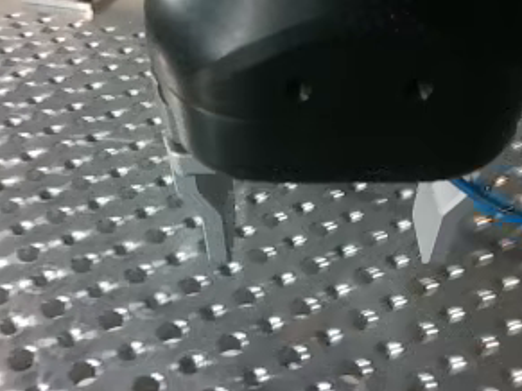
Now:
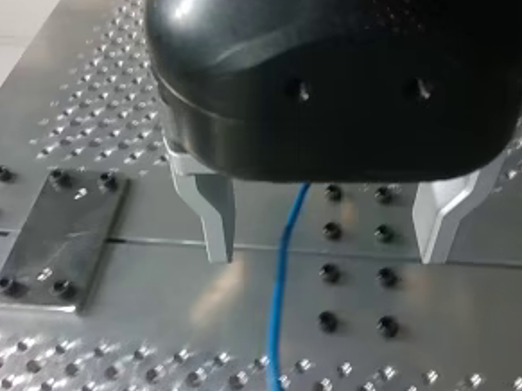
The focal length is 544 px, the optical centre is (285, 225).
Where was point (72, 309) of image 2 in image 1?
[86, 6]
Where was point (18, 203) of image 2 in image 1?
out of view
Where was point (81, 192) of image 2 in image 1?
out of view
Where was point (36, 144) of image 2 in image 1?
out of view
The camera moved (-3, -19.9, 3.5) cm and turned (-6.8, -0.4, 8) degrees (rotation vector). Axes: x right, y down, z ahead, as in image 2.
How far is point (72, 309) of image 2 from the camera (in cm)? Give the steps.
Match in image 1: (86, 6)
Lens distortion: small
Without the rotation = (86, 6) rotated by (6.8, 0.4, -8) degrees = (45, -40)
Disparity in y = -40 − 309 = -349 px
Pixels from centre = -40 − 225 = -265 px
Depth = (focal length × move down − pixels from centre × move ahead) ÷ disparity = (544 × (-19.9) − (-265) × 3.5) ÷ (-349) = (-10825.6 − (-927.5)) ÷ (-349) = -9898.1 ÷ (-349) = 28.4 cm
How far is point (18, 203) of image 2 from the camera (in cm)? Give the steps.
Match in image 1: out of view, so can't triangulate
Depth ≈ 33.6 cm
